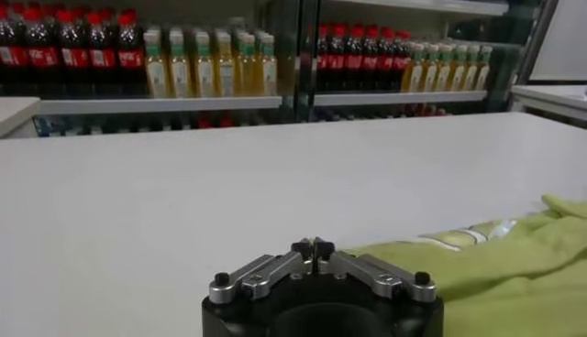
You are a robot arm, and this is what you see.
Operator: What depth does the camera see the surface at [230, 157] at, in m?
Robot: Close to 0.443 meters.
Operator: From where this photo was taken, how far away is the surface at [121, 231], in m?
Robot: The surface at [121, 231] sits about 0.286 meters away.
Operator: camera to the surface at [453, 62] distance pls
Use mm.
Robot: About 1270 millimeters from the camera.
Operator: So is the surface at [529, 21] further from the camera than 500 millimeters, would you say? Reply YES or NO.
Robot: YES
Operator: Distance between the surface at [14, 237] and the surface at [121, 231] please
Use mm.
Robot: The distance is about 89 millimeters.
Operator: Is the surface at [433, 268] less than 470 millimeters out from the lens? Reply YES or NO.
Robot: YES
